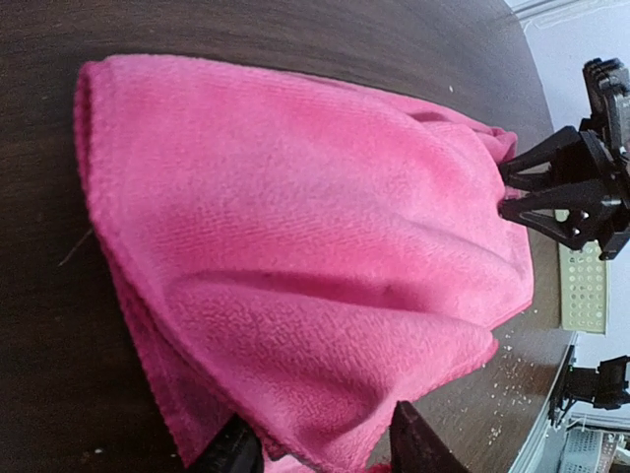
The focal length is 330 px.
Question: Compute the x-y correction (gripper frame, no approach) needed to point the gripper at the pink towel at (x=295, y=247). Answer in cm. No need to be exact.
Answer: left: 1 cm, then up: 4 cm

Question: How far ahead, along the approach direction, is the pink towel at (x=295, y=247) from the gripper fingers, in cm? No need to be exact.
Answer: 3 cm

